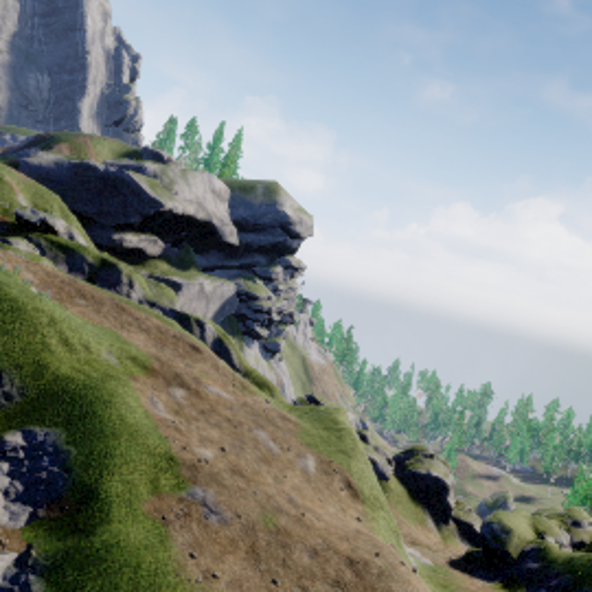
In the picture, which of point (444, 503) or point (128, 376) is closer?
point (128, 376)

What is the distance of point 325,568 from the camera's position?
91.4 feet

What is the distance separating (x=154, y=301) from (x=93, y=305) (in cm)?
1224

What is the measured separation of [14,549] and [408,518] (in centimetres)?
3672

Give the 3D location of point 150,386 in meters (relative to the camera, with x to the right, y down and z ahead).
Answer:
(-7.27, 4.58, 39.43)

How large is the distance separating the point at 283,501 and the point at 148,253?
55.5 m

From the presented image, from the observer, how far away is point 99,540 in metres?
26.3

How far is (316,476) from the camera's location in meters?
36.1

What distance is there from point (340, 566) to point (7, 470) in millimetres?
13401

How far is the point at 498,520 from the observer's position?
4410 centimetres

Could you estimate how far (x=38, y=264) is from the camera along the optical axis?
167ft

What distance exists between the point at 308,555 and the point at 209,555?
3872 mm

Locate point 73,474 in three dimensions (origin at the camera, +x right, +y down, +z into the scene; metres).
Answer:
(-8.27, 6.75, 29.88)

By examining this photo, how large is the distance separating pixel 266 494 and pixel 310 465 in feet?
16.7

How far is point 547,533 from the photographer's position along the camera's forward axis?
45181 millimetres

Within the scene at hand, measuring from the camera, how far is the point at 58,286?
1924 inches

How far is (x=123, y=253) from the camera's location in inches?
3176

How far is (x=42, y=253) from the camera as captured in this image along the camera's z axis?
59570 mm

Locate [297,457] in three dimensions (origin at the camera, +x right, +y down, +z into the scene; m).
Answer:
(0.38, 8.02, 37.04)
